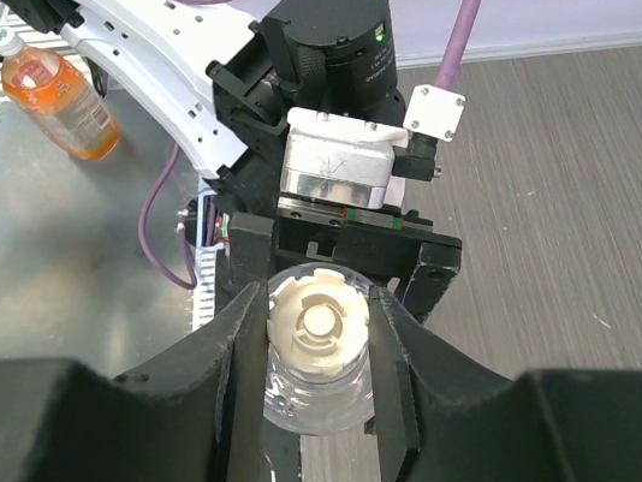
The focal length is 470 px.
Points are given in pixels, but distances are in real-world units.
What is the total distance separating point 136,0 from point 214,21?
0.057 metres

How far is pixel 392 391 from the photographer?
9.5 centimetres

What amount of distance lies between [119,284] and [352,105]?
48.7 cm

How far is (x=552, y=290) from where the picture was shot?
580mm

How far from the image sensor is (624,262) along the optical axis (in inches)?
23.10

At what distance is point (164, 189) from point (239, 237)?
1.641 ft

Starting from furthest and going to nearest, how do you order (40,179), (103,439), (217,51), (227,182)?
1. (40,179)
2. (227,182)
3. (217,51)
4. (103,439)

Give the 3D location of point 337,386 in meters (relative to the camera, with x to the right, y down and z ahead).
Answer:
(0.005, 0.046, 0.150)

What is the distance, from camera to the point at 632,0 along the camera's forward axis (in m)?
0.730

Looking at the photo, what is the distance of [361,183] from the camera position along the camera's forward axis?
185 millimetres

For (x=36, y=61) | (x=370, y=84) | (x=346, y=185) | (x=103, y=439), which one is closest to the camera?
(x=103, y=439)

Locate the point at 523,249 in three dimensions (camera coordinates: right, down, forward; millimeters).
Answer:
(263, 11, 605)

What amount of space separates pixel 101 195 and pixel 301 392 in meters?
0.632

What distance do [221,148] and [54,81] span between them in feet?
0.867

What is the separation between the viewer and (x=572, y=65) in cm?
72.0

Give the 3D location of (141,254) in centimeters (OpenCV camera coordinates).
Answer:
(-24.5, 1.8, 64.5)

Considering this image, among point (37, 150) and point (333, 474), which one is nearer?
point (333, 474)

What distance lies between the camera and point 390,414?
0.328 feet

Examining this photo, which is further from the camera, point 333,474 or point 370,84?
point 333,474

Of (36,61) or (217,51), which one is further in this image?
(36,61)

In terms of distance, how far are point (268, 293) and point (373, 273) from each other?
133 millimetres

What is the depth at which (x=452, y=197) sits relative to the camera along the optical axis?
0.644 meters

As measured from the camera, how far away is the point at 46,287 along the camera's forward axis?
0.636 m
